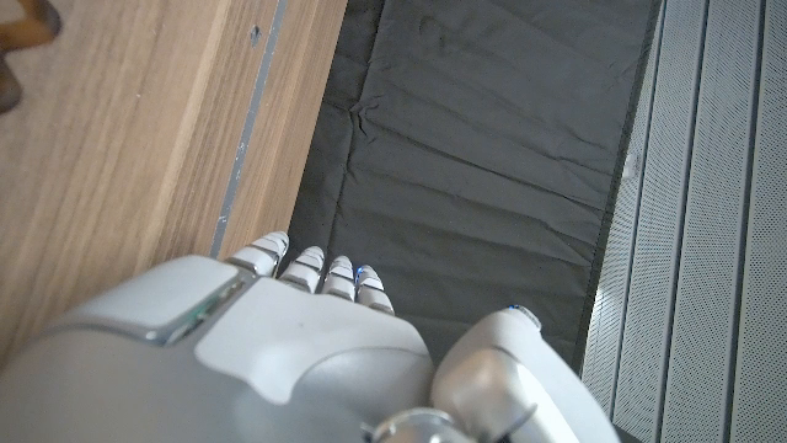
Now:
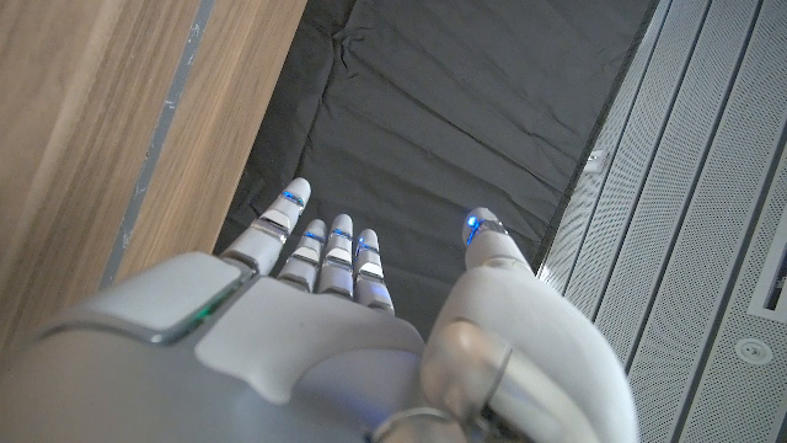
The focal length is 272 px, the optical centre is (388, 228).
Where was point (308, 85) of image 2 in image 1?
[332, 158]
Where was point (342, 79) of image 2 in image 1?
[363, 146]
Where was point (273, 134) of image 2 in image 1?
[305, 209]
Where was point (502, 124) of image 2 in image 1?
[524, 155]
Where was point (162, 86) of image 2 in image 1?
[217, 207]
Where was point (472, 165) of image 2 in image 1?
[501, 200]
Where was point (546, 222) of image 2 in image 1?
[592, 243]
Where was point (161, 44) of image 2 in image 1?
[215, 172]
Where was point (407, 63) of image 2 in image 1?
[421, 118]
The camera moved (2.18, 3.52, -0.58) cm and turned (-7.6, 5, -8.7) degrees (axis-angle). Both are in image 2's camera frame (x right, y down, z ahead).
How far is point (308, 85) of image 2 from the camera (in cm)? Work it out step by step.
Match in image 1: (332, 158)
Lens distortion: small, but non-square pixels can throw off triangulation
Depth by eye ≈ 56.9 cm
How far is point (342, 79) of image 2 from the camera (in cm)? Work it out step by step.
Match in image 1: (363, 146)
Lens distortion: small, but non-square pixels can throw off triangulation
Depth by eye ≈ 59.2 cm
